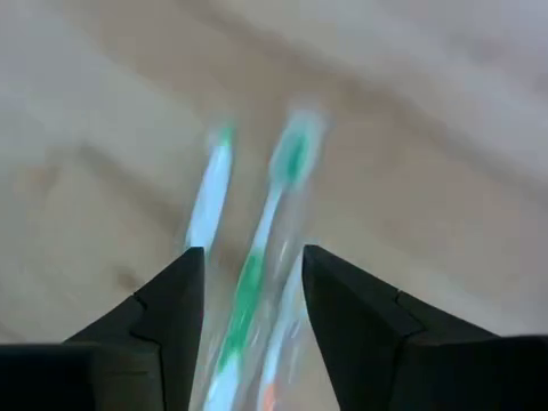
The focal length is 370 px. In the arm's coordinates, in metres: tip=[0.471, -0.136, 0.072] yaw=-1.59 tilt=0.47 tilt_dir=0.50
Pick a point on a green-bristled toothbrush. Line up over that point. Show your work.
Green-bristled toothbrush: pixel (297, 150)
Going straight down, the gripper lands at: (285, 247)
Gap right in the picture: about 0.007 m
Gap up in the picture: about 0.048 m
Picture right, in the arm's axes = (cos(yaw), sin(yaw)) = (cos(-1.59), sin(-1.59)) = (-0.019, -1.000)
Picture up, in the arm's axes = (-sin(yaw), cos(yaw)) = (1.000, -0.019)
Move = gap right * picture right + gap up * picture up = 0.007 * (-0.019, -1.000) + 0.048 * (1.000, -0.019) = (0.048, -0.008) m
Target = tip + move = (0.471, -0.136) + (0.048, -0.008) = (0.519, -0.144) m
Distance to move = sqrt(0.048^2 + (-0.008)^2) = 0.049 m
Lined up already (within 0.02 m)? 0.049 >= 0.02, so no
